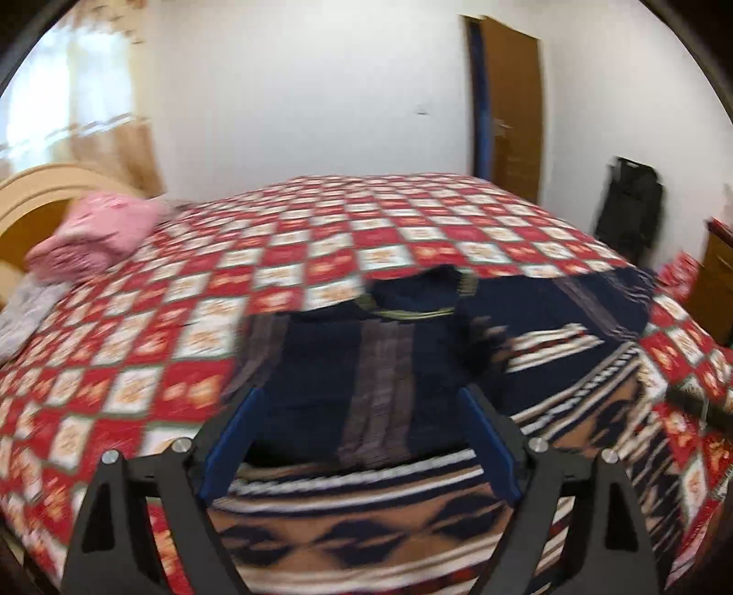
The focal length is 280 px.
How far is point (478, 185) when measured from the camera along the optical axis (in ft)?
3.16

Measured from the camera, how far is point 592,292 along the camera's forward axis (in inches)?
14.08

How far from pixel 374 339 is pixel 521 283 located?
0.833ft

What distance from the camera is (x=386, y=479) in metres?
0.18

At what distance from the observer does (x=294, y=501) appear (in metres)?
0.17

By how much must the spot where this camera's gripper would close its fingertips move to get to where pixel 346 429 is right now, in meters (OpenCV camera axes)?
(-0.010, 0.061, 0.086)

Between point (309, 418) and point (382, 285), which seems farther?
point (382, 285)

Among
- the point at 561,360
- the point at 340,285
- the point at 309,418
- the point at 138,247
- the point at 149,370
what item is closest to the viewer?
the point at 309,418

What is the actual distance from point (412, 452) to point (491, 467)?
0.14 meters

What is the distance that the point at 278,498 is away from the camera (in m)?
0.17

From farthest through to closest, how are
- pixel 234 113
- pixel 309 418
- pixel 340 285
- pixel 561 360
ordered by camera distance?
pixel 234 113 → pixel 340 285 → pixel 561 360 → pixel 309 418

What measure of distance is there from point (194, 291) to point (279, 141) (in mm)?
1759

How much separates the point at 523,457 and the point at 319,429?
182 mm

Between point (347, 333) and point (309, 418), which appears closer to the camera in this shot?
point (309, 418)

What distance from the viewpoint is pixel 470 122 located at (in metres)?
1.88

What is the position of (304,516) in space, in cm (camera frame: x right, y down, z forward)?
(-3.9, 14.9, 16.3)

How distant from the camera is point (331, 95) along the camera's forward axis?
1608mm

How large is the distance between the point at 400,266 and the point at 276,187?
3.498 ft

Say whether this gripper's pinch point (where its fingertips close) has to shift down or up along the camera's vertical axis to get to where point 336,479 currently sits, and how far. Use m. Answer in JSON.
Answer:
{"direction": "down", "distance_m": 0.094}

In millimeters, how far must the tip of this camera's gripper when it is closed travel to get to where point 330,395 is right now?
122

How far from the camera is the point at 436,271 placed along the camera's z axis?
39.0 cm

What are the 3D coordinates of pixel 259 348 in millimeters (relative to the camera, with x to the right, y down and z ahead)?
(-114, 41, 309)

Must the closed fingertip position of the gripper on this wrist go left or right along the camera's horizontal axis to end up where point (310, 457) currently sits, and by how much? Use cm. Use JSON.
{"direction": "left", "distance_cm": 3.7}

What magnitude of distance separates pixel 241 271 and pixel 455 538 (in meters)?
0.54

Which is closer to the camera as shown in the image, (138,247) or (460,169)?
(138,247)

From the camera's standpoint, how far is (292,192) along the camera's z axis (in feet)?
3.60

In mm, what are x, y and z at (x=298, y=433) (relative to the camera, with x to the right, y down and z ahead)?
(-49, 100, 212)
